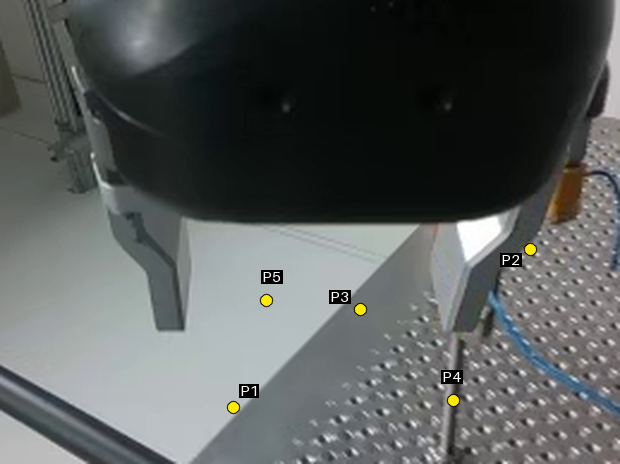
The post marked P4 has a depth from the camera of 417 mm.
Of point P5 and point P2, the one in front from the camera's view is point P2.
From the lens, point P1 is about 1426 mm away.
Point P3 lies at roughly 569 mm from the camera.
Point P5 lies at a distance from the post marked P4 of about 1296 mm.
